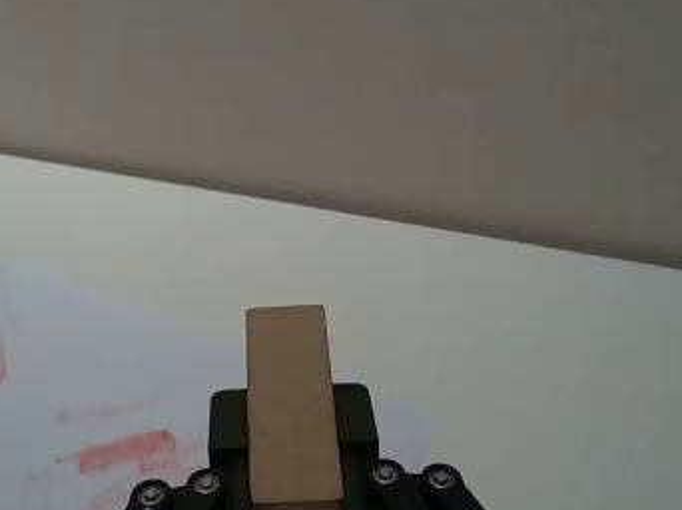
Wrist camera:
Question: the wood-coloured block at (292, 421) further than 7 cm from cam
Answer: Yes.

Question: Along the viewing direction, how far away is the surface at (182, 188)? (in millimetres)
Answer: 500 mm.

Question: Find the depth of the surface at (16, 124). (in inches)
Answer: 20.8 in.

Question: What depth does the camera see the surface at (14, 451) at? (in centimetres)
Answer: 34.2 cm.

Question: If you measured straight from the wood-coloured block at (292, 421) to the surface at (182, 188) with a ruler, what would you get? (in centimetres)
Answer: 36.4 cm.

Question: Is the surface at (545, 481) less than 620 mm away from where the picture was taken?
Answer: Yes.

